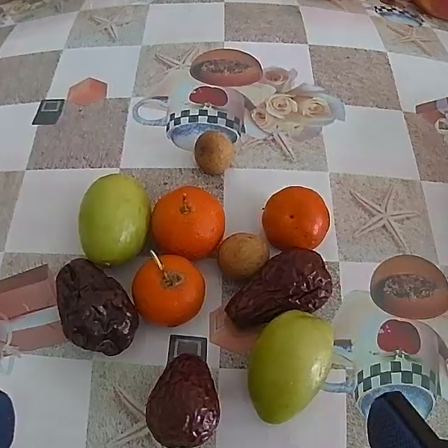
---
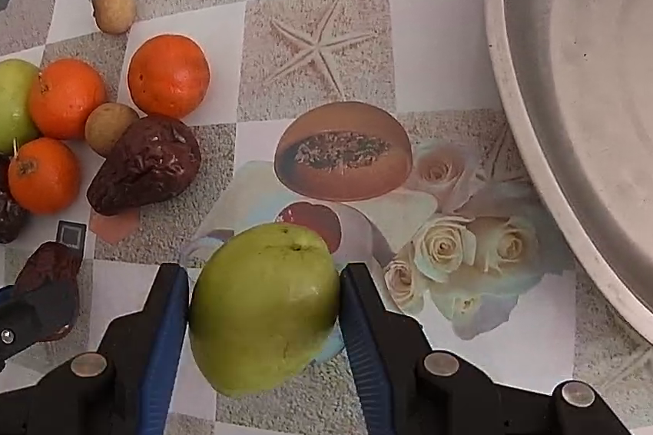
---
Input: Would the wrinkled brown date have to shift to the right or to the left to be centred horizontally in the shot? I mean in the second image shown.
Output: right
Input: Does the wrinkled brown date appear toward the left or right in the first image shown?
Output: right
